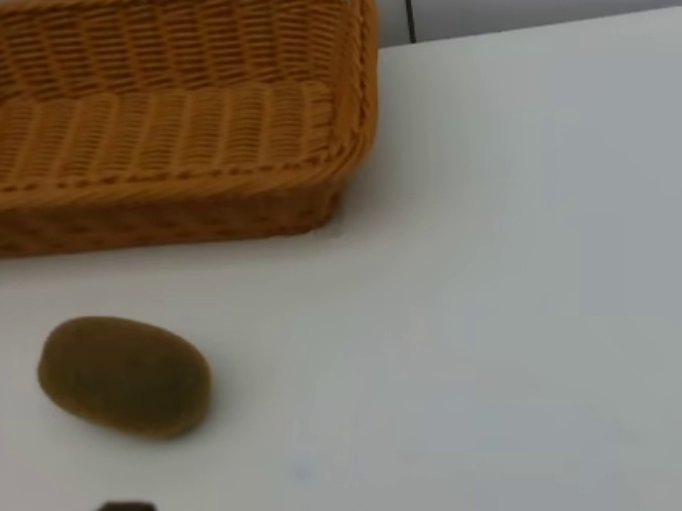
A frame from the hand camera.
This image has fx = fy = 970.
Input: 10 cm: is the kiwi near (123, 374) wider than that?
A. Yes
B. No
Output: B
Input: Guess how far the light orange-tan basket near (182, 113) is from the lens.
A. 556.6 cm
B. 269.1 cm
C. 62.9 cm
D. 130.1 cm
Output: C
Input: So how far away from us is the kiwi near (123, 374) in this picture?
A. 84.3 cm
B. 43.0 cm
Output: B
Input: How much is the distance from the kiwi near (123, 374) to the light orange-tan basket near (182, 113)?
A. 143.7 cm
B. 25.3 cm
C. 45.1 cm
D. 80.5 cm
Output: B
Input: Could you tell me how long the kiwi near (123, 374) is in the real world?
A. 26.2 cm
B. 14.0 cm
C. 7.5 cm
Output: C
